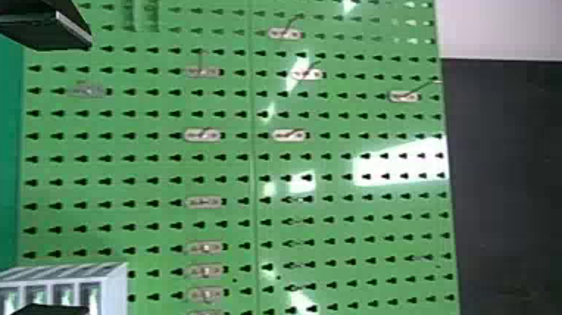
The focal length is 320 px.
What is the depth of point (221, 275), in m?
0.69
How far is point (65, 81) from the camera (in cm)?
68.7
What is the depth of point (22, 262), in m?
0.65
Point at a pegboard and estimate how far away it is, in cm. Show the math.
Position in the image: (319, 171)
Edges: (21, 173), (447, 173)
Size in pixels = 447 - 21 = 426 px
True size ~ 98.5 cm
Depth = focal length * true size / size in pixels = 320 * 98.5 / 426 = 74.0 cm
